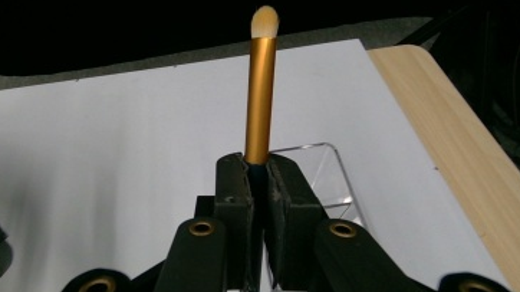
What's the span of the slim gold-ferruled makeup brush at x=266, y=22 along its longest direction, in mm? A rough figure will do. 44
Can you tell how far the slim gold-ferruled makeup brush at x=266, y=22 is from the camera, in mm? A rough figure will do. 84
